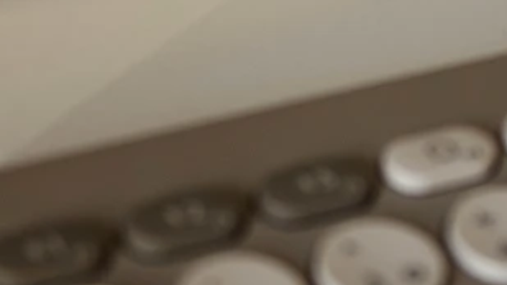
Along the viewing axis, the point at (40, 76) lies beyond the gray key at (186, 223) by 3.8cm.
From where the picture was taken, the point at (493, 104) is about 24.7cm away.
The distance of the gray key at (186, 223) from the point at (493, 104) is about 4.1cm.
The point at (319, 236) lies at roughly 23.2cm from the camera.
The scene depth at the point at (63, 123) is 26.3cm.
